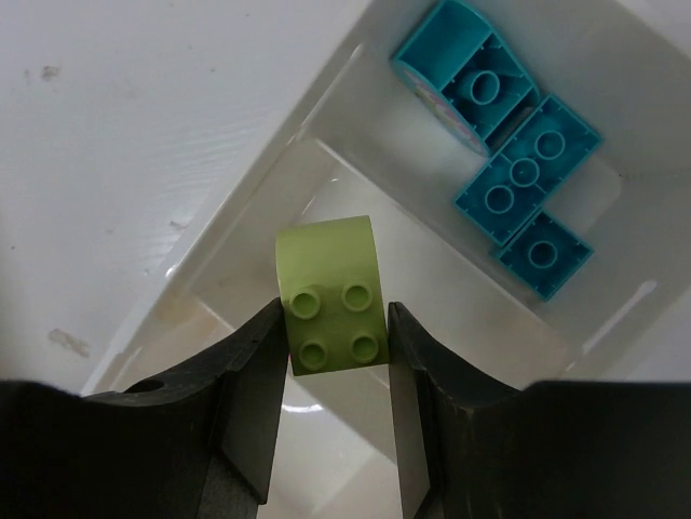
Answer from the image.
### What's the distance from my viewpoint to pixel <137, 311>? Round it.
6 inches

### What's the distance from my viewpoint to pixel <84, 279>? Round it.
11 inches

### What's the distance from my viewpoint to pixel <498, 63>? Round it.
7 inches

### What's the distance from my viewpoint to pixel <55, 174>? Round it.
10 inches

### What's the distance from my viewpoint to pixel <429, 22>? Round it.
7 inches

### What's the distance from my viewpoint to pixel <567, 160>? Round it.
8 inches

